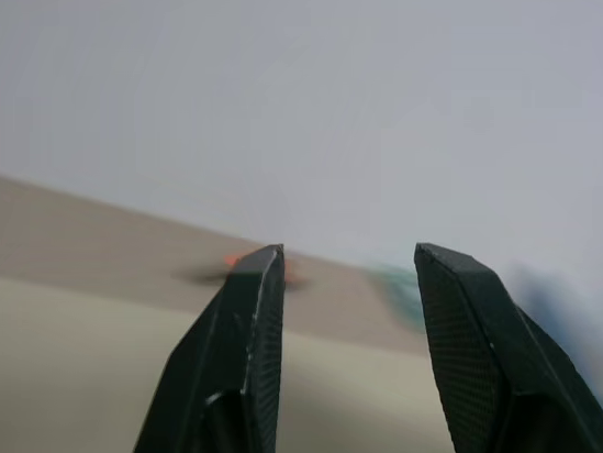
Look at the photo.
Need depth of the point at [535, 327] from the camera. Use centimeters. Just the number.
6.6
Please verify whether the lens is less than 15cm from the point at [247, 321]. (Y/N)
Y
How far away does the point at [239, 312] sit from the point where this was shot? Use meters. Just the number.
0.070
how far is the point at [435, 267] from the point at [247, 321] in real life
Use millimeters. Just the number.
41
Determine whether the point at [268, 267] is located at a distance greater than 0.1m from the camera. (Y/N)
N
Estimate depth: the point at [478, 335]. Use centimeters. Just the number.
6.6
